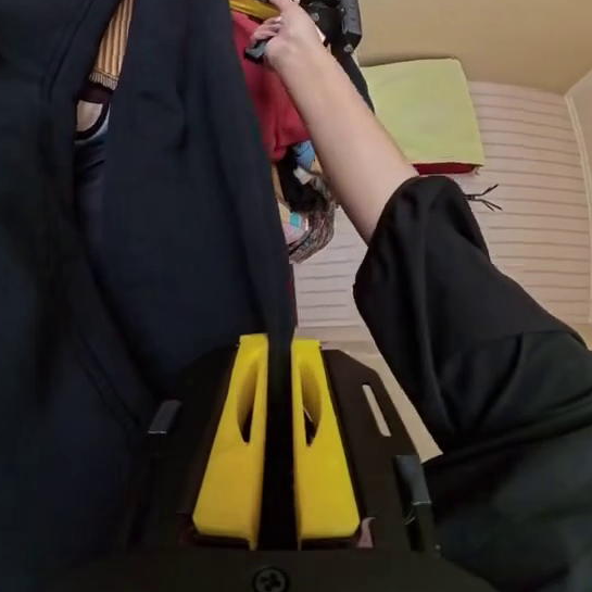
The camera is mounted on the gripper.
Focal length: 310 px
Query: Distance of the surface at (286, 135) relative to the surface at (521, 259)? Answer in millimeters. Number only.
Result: 2654
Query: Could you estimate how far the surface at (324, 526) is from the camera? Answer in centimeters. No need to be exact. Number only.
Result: 6
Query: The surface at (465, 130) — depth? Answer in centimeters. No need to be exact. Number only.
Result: 206
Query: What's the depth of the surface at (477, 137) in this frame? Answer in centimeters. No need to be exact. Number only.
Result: 205
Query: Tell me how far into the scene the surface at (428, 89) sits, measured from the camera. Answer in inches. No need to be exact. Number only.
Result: 81
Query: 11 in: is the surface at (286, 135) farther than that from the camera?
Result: Yes
